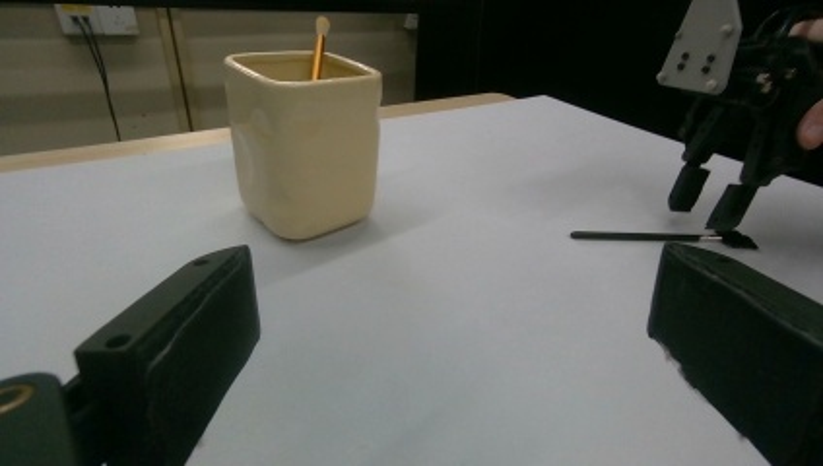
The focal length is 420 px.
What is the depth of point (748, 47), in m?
0.277
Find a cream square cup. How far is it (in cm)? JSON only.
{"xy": [303, 121], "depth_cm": 24.4}
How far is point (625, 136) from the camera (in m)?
0.565
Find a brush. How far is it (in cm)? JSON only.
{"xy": [321, 24], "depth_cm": 30.4}
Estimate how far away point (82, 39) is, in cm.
109.4
